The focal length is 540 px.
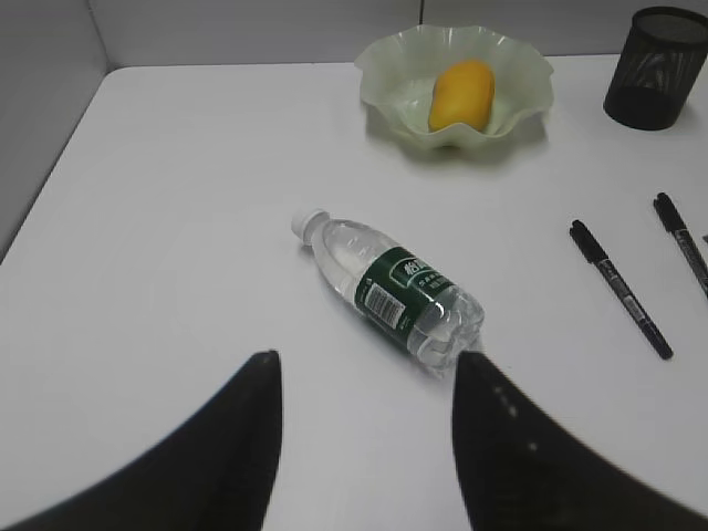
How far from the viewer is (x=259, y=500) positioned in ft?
0.329

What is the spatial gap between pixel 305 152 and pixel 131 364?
0.277 metres

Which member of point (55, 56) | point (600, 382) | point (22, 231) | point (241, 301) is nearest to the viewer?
point (600, 382)

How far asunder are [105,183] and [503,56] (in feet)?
1.477

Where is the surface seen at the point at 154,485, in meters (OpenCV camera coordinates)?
(-0.025, 0.030, 0.070)

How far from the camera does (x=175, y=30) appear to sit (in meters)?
0.663

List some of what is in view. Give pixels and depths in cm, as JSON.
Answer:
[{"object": "desk", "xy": [177, 220], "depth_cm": 50.2}]

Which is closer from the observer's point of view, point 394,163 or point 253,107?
point 394,163

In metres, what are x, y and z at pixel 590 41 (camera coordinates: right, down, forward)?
(0.300, -0.261, 0.699)

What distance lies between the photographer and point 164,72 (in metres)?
0.685

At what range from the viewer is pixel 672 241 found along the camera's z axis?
0.477 m

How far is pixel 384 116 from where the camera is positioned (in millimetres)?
558

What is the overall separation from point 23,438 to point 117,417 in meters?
0.060

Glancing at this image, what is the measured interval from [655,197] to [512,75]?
20.3 cm

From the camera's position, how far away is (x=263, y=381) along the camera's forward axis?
0.101 m

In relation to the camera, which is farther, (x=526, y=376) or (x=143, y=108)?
(x=143, y=108)

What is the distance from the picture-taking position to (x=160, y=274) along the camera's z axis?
0.458m

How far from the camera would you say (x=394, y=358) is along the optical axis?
40.1 cm
